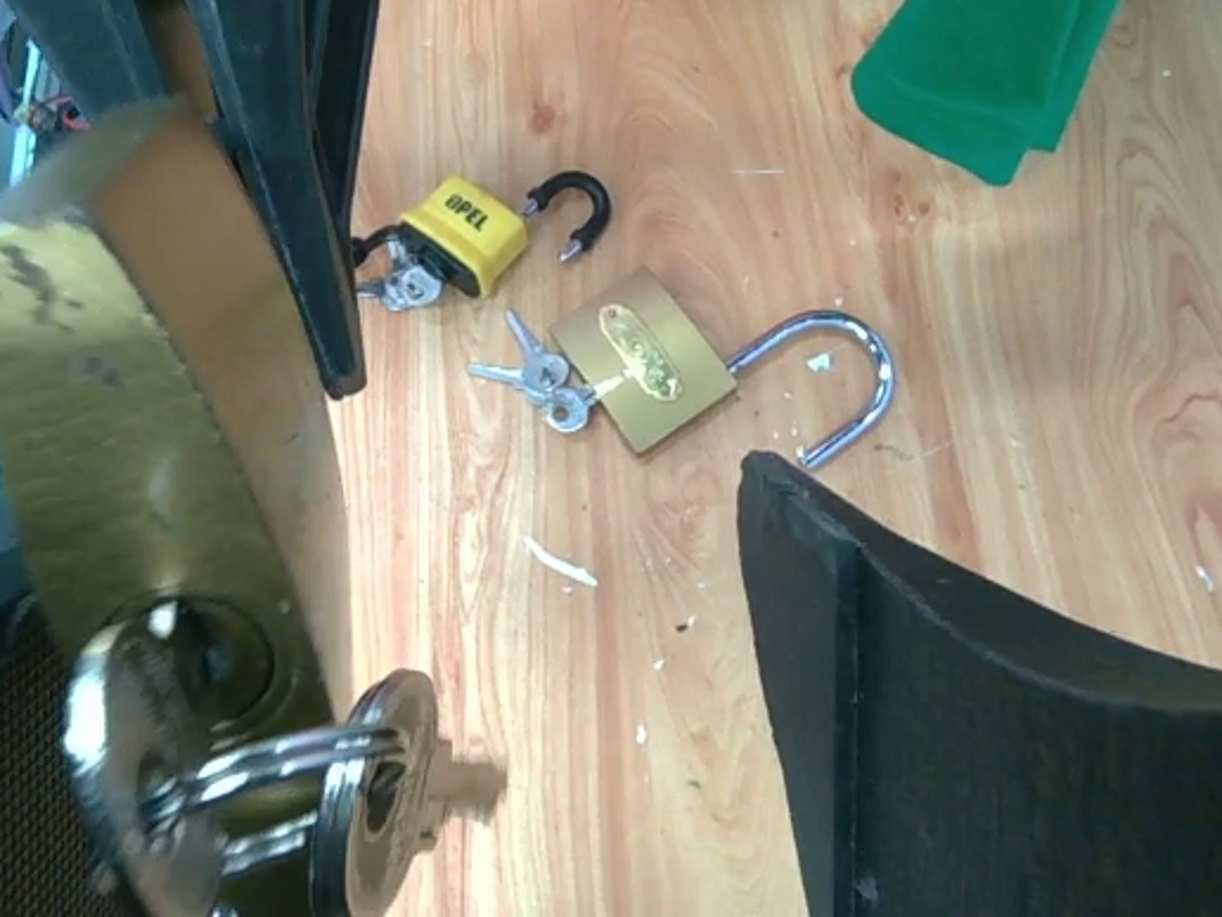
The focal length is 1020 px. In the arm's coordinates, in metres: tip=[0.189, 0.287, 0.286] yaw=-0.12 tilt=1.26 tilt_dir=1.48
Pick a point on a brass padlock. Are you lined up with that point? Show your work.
Brass padlock: pixel (659, 377)
Going straight down, the gripper lands at: (579, 658)
Error right in the picture ≈ 0.035 m
Error up in the picture ≈ 0.108 m
Picture right, in the arm's axes = (cos(yaw), sin(yaw)) = (cos(-0.12), sin(-0.12)) = (0.993, -0.120)
Picture up, in the arm's axes = (-sin(yaw), cos(yaw)) = (0.120, 0.993)
Move = error right · picture right + error up · picture up = 0.035 · (0.993, -0.120) + 0.108 · (0.120, 0.993) = (0.048, 0.103) m
New position = tip + move = (0.189, 0.287) + (0.048, 0.103) = (0.237, 0.390) m
Distance to move = √(0.048² + 0.103²) = 0.114 m
Lined up (within 0.02 m)? 0.114 ≥ 0.02, so no
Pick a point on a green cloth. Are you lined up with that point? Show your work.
Green cloth: pixel (974, 69)
Going straight down, the gripper lands at: (579, 658)
Error right in the picture ≈ 0.123 m
Error up in the picture ≈ 0.142 m
Picture right, in the arm's axes = (cos(yaw), sin(yaw)) = (cos(-0.12), sin(-0.12)) = (0.993, -0.120)
Picture up, in the arm's axes = (-sin(yaw), cos(yaw)) = (0.120, 0.993)
Move = error right · picture right + error up · picture up = 0.123 · (0.993, -0.120) + 0.142 · (0.120, 0.993) = (0.139, 0.126) m
New position = tip + move = (0.189, 0.287) + (0.139, 0.126) = (0.328, 0.413) m
Distance to move = √(0.139² + 0.126²) = 0.188 m
Lined up (within 0.02 m)? 0.188 ≥ 0.02, so no
